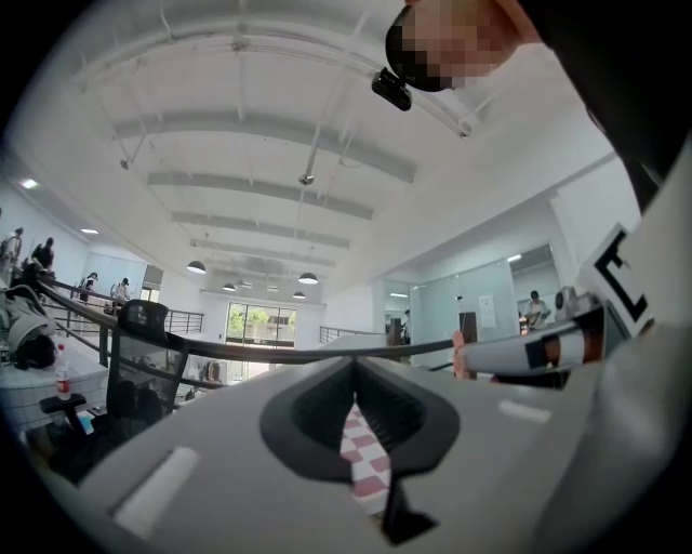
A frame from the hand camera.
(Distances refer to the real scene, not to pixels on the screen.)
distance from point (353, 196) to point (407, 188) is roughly 1.12m
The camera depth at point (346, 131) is 1.80m.
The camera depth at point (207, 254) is 4.54m.
